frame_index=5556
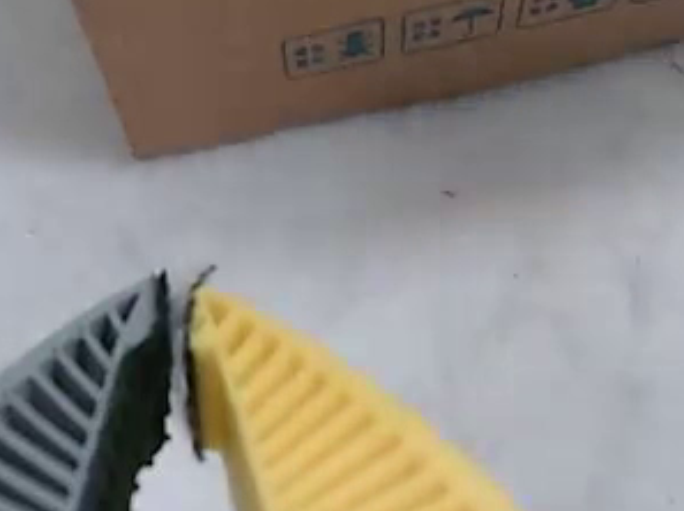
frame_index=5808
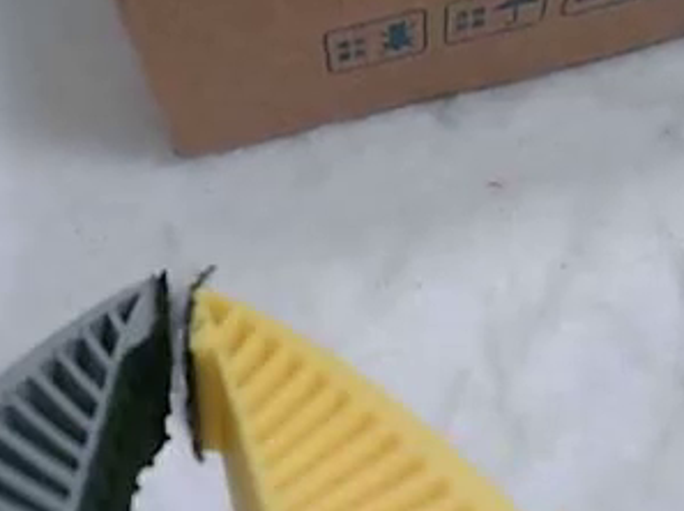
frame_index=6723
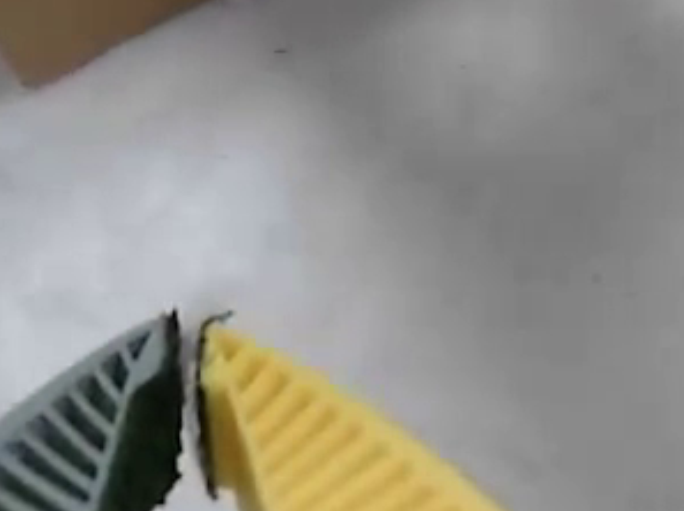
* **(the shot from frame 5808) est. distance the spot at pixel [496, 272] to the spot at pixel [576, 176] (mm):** 27
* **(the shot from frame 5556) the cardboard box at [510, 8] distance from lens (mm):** 195
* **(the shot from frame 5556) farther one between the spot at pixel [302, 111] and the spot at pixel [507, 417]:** spot at pixel [302, 111]
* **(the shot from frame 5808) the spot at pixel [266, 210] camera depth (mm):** 218
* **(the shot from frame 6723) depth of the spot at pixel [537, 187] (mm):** 190
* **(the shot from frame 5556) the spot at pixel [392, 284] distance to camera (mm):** 191
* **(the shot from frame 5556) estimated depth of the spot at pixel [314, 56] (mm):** 193
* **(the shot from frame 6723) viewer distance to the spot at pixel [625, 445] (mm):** 173
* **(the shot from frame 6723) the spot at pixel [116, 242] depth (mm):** 199
